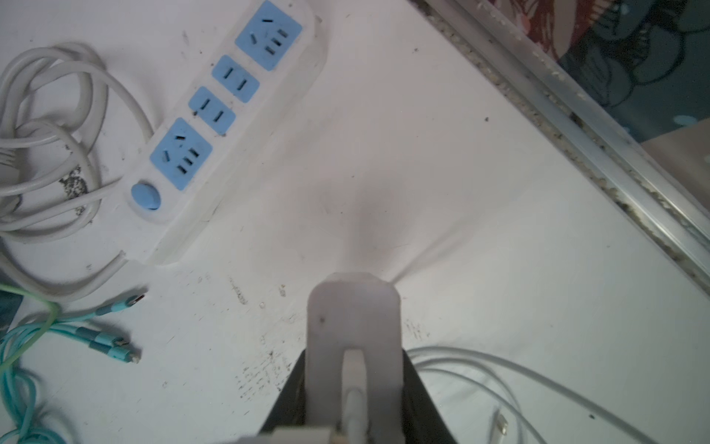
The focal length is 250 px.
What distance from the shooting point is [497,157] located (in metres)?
0.161

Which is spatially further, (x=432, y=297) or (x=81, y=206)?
(x=81, y=206)

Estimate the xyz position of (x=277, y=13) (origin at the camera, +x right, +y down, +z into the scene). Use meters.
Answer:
(-0.049, -0.122, 0.158)

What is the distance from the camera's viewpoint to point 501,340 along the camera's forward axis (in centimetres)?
15.3

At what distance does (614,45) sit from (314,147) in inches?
8.26

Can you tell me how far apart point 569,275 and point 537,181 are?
0.185 feet

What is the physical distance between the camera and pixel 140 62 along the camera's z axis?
0.205 metres

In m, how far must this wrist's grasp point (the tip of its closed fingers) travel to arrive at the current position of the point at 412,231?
0.091

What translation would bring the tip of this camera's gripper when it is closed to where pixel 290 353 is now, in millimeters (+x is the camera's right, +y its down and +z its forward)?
(-42, 36, 76)

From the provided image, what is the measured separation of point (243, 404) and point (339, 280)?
0.158m

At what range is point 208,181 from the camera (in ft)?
0.527

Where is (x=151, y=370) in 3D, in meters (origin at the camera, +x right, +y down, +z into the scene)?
(-0.149, 0.105, 0.184)

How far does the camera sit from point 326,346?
0.073 m

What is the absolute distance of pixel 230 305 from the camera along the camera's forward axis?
17.9 cm

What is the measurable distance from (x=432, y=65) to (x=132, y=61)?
242 mm

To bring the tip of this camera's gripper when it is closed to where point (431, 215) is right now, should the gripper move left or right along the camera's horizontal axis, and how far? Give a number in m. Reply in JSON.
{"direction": "right", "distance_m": 0.052}

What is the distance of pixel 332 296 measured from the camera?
7.5 centimetres

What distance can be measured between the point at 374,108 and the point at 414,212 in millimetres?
75

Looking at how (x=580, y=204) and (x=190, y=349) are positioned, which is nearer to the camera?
(x=580, y=204)

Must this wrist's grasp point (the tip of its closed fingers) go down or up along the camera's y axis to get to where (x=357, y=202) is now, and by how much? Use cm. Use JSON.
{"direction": "up", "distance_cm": 6.0}

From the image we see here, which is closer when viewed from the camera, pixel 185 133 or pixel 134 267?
pixel 185 133

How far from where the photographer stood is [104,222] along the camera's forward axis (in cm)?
16.4

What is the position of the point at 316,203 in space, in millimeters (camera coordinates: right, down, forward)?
(-26, -10, 176)

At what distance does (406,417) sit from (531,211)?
0.145 meters

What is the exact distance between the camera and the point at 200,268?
7.26 inches
